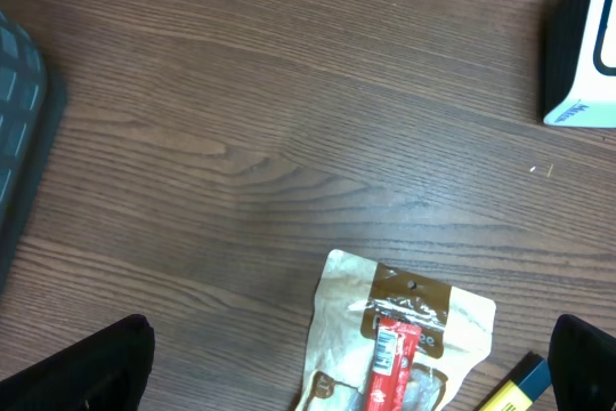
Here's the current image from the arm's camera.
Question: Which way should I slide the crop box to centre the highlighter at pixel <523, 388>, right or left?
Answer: Right.

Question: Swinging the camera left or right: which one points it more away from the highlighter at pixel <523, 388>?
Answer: Left.

